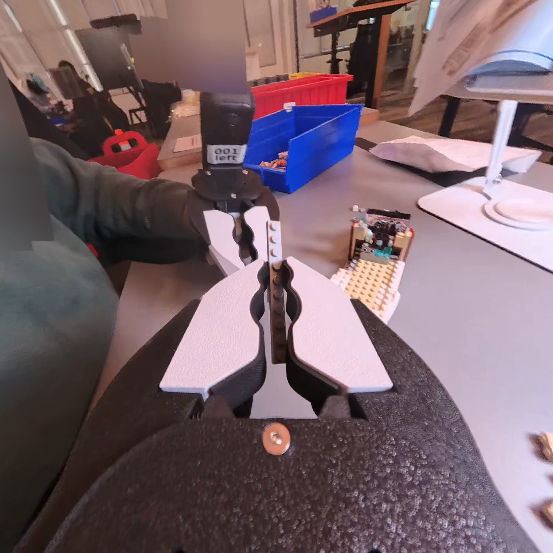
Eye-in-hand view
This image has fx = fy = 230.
Which one is more distant from the lens: point (469, 37) or the long grey studded plate located at (274, 242)? Answer: Point (469, 37).
From where this photo was taken, how far away is point (68, 310) in cm? Answer: 23.4 centimeters.
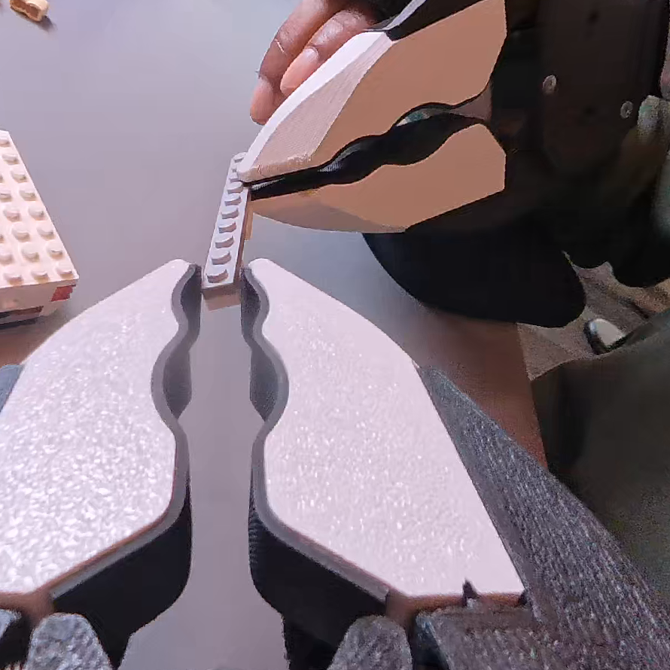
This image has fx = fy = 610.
Which one is more distant from the lens: point (625, 278) or point (638, 340)? Answer: Point (625, 278).
From where this photo was taken, how far away is point (13, 386) in cm? Answer: 8.4 centimeters.
